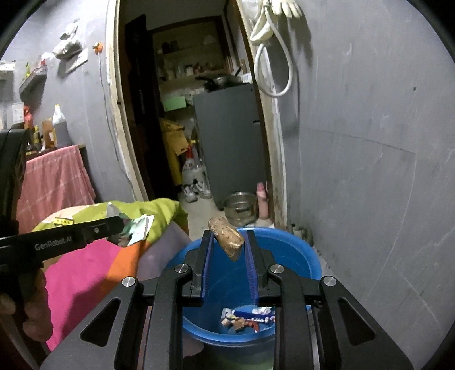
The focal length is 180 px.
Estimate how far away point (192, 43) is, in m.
1.51
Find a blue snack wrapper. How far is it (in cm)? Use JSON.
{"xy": [248, 316], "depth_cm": 38.9}
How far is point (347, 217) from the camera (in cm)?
50.8
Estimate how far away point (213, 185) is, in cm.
121.3
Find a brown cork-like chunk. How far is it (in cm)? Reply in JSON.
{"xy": [227, 240], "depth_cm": 11.4}
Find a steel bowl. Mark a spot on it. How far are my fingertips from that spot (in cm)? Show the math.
Where the fingertips would meet: pixel (227, 237), depth ≈ 12.9 cm
Steel bowl: pixel (239, 205), depth ≈ 111.5 cm
Ahead = object depth − fingertip depth = 111.5 − 12.9 = 98.6 cm
Right of the fingertips ≈ 8.4 cm
Down from the fingertips ≈ 6.1 cm
Straight-line distance = √(ahead² + right² + down²) = √(98.6² + 8.4² + 6.1²) = 99.1 cm
